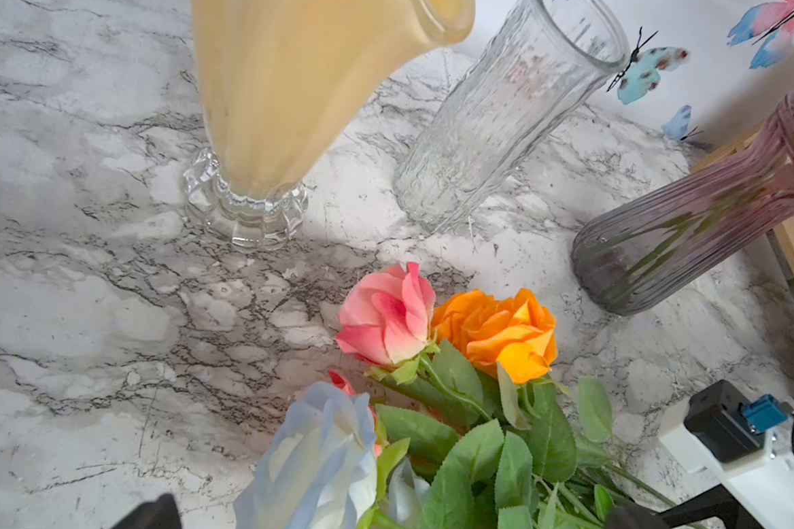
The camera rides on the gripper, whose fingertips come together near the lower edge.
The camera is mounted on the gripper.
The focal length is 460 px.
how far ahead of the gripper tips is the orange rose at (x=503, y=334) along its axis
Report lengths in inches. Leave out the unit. 6.8
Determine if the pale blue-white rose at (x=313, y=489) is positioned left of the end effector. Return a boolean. true
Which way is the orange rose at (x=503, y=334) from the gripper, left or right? right
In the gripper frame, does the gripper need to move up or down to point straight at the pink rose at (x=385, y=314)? down
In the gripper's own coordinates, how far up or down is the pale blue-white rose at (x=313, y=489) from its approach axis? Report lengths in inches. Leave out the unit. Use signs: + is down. 2.5
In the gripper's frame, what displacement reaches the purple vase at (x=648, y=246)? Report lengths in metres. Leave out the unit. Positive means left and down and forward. [-0.232, 0.081, 0.310]
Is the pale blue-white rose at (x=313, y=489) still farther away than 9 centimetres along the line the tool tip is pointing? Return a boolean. false
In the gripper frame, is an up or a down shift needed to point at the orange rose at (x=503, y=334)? down
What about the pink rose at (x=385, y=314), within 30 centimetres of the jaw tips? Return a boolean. true
